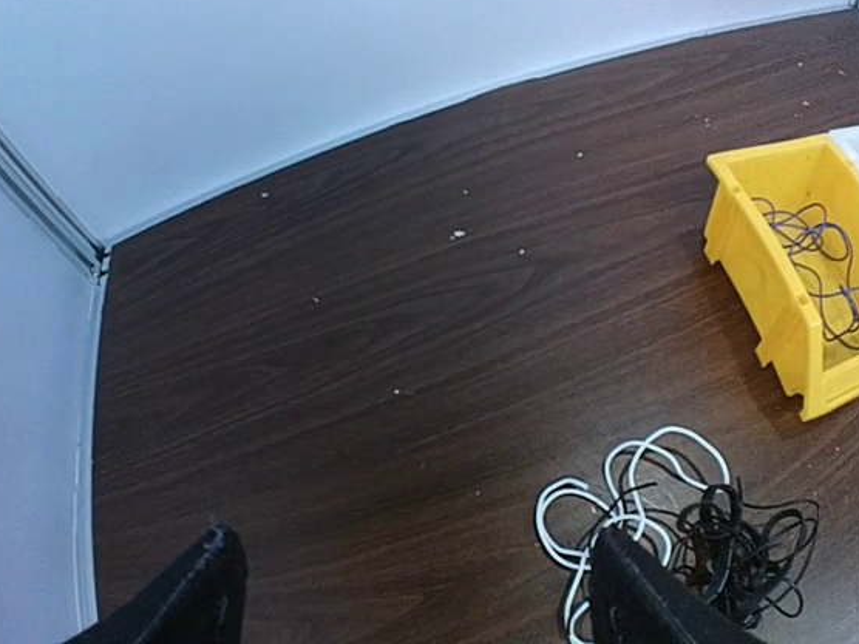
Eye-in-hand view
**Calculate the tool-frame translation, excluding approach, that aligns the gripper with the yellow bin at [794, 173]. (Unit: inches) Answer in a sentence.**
It's 11.2 inches to the right and 1.5 inches up in the gripper's frame.

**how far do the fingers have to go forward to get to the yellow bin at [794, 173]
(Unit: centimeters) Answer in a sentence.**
The approach depth from the fingertips to the yellow bin at [794, 173] is about 26.1 centimeters.

